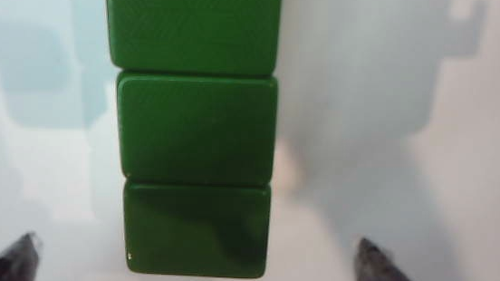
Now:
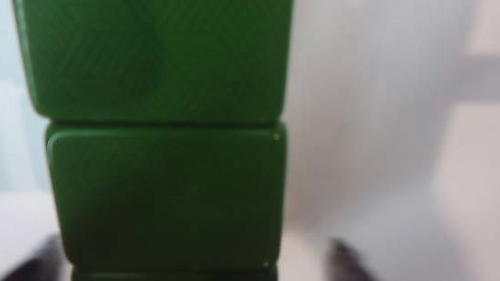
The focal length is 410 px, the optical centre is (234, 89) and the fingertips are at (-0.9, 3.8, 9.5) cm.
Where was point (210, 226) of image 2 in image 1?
[224, 150]
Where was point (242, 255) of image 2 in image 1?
[246, 174]
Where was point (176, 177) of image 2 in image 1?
[202, 111]
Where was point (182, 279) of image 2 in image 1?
[203, 193]
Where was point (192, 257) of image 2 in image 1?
[211, 175]
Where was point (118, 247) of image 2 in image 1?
[160, 164]
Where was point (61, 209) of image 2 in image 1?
[122, 133]
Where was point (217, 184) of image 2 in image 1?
[230, 118]
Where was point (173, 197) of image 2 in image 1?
[200, 126]
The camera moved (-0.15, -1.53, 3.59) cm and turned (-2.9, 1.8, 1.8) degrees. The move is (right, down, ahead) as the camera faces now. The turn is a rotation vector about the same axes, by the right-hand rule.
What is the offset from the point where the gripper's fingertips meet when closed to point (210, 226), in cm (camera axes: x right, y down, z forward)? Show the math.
Same point in image 1: (224, 150)
Lens distortion: small
Corrected for the turn = (224, 150) rotated by (2.9, -1.8, -1.8) degrees = (213, 129)
Disparity in y = 129 - 226 = -97 px
Pixels from centre = 129 - 89 = 40 px
Depth = (focal length × move down - pixels from centre × move ahead) / disparity = (410 × (-1.53) - 40 × 3.59) / (-97) = (-627.3 - 143.6) / (-97) = -770.9 / (-97) = 7.9 cm
Right of the camera = (x - centre x) × depth / focal length = (210 - 234) × 7.9 / 410 = -0.5 cm
Down from the camera = (y - centre y) × depth / focal length = (226 - 89) × 7.9 / 410 = 2.6 cm
From the fingertips = (right, down, depth) - fingertips = (-0.5, 2.6, 7.9) - (-0.9, 3.8, 9.5) = (0.4, -1.2, -1.6) cm
Between the fingers? maybe
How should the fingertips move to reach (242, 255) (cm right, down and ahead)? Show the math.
Same point in image 1: (246, 174)
Lens distortion: small
Corrected for the turn = (246, 174) rotated by (2.9, -1.8, -1.8) degrees = (235, 152)
Disparity in y = 152 - 255 = -103 px
Pixels from centre = 152 - 89 = 63 px
Depth = (focal length × move down - pixels from centre × move ahead) / disparity = (410 × (-1.53) - 63 × 3.59) / (-103) = (-627.3 - 226.17) / (-103) = -853.47 / (-103) = 8.3 cm
Right of the camera = (x - centre x) × depth / focal length = (242 - 234) × 8.3 / 410 = 0.2 cm
Down from the camera = (y - centre y) × depth / focal length = (255 - 89) × 8.3 / 410 = 3.4 cm
From the fingertips = (right, down, depth) - fingertips = (0.2, 3.4, 8.3) - (-0.9, 3.8, 9.5) = (1.1, -0.4, -1.2) cm
Between the fingers? maybe
